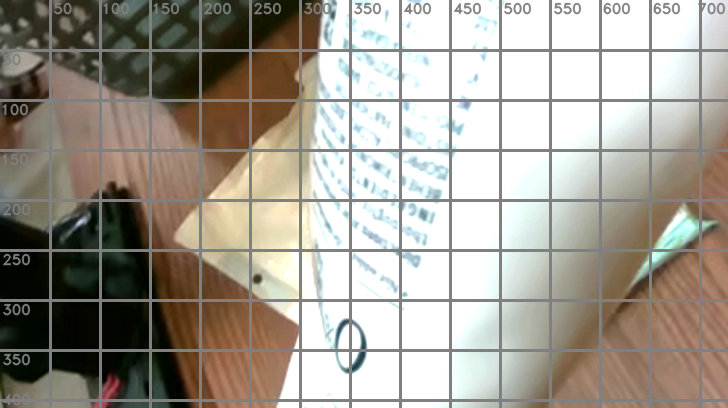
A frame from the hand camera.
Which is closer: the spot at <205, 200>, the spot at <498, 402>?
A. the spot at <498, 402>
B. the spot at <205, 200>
A

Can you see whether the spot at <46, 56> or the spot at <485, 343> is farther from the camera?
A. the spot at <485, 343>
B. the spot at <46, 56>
B

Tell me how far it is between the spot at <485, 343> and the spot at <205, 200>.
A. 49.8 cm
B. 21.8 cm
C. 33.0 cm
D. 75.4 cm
A

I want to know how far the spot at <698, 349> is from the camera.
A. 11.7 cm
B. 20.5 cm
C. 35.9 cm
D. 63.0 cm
C

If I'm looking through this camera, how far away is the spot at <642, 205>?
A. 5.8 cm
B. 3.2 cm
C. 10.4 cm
A

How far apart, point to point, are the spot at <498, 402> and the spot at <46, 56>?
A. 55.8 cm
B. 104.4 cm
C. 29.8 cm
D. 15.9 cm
A

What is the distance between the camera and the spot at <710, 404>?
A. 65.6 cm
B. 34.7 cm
B

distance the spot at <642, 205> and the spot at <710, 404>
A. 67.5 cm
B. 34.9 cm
B

